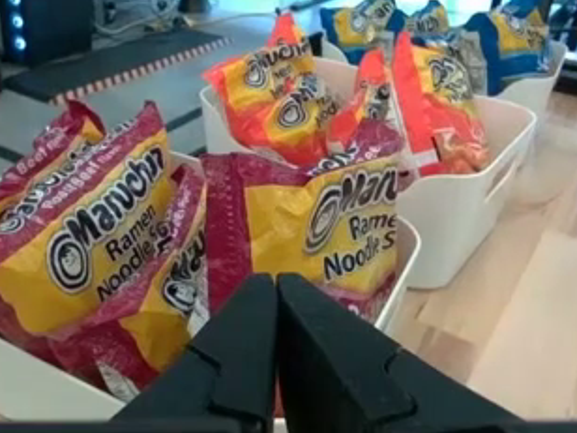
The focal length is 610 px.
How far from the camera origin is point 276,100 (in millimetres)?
406

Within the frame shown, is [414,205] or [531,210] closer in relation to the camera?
[414,205]

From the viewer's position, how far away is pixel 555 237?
1.364ft

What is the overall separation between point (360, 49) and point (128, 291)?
39.0 cm

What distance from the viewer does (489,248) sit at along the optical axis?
0.400 m

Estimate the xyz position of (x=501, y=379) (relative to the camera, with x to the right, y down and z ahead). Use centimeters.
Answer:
(9.9, 7.7, 30.1)

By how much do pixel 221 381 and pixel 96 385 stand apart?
7.05 inches

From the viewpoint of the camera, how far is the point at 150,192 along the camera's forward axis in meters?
0.273

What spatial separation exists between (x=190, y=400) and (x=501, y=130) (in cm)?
40.1

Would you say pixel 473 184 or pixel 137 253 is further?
pixel 473 184

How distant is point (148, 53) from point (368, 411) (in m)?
3.874

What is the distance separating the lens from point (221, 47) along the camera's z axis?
146.40 inches

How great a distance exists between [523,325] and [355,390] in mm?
296

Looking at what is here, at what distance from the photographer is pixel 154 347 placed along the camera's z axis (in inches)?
8.40

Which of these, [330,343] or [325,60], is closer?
[330,343]

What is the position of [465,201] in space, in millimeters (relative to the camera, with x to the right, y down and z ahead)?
(97, -9, 351)

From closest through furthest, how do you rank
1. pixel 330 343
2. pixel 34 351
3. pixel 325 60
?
pixel 330 343 < pixel 34 351 < pixel 325 60

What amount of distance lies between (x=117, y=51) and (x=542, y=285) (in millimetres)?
3692

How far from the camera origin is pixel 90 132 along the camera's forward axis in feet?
0.975

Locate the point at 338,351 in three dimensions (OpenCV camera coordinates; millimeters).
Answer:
(6, 16, 76)

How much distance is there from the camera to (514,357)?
31.6 centimetres

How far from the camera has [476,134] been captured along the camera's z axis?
364 millimetres

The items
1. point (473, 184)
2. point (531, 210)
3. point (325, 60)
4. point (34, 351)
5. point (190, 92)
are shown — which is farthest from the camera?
point (190, 92)
